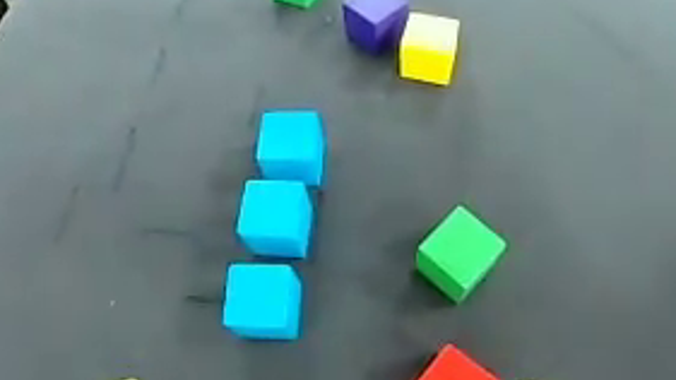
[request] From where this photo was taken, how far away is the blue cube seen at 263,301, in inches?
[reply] 8.9 in
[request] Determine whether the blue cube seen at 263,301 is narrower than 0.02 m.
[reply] no
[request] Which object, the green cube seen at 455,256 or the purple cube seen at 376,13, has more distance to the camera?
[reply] the purple cube
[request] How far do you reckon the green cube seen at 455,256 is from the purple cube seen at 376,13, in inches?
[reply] 6.3 in
